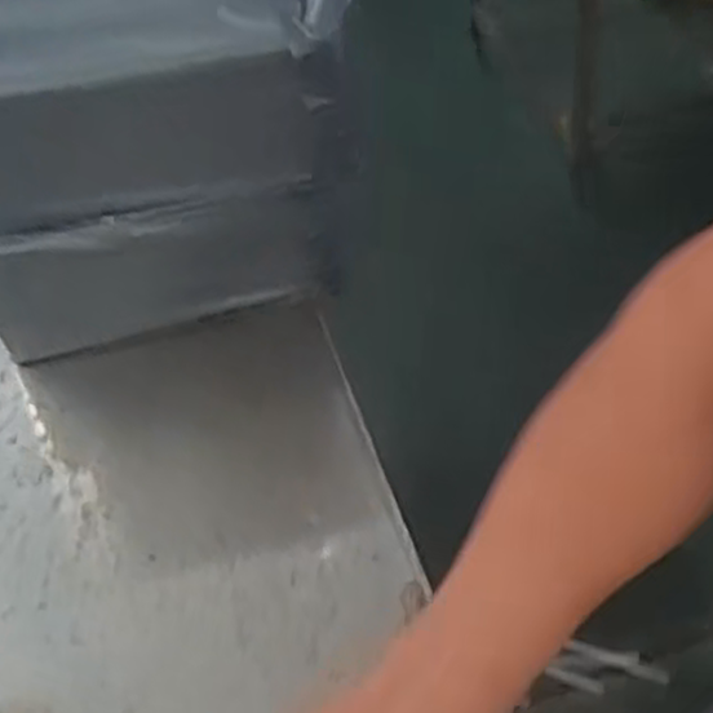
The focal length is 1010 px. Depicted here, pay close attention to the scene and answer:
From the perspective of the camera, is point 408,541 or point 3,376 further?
point 3,376

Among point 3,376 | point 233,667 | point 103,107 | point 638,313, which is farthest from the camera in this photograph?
point 3,376

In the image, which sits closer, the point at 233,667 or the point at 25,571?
the point at 233,667

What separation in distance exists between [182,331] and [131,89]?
23.6cm

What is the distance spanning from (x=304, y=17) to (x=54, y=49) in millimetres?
197

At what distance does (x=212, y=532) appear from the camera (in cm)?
78.9

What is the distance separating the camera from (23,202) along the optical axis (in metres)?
0.85

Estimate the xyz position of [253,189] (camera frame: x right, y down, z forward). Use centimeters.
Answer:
(-8.3, -13.8, 85.6)

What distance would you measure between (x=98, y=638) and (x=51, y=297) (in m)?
0.31

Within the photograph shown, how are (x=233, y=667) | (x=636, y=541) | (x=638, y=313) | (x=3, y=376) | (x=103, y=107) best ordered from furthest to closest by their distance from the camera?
(x=3, y=376)
(x=103, y=107)
(x=233, y=667)
(x=636, y=541)
(x=638, y=313)

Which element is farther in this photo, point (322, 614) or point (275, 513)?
point (275, 513)

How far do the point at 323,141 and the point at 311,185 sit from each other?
4.1cm

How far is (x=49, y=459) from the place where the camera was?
0.87m

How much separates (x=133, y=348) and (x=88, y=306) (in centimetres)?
5.2

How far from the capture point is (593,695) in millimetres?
1450

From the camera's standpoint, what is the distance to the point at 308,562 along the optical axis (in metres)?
0.76

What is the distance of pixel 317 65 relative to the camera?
80.1 centimetres

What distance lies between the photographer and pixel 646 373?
0.43 m

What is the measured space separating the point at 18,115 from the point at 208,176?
0.14 m

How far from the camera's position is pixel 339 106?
2.780 ft

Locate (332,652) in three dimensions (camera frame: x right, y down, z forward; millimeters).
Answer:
(-16, 204, 700)

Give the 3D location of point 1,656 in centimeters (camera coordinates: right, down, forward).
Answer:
(-24.7, 21.2, 74.4)

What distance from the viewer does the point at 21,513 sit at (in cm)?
83.1
